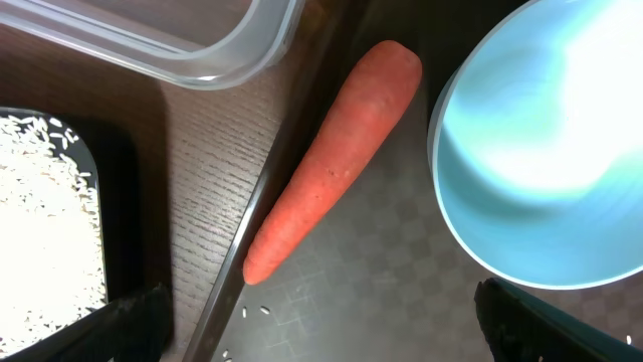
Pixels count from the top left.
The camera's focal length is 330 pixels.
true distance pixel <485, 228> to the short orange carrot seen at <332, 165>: 9 centimetres
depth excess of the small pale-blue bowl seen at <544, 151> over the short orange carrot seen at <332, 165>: 2 centimetres
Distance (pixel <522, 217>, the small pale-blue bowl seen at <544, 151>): 4 centimetres
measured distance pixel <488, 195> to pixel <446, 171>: 3 centimetres
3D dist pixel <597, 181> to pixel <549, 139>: 3 centimetres
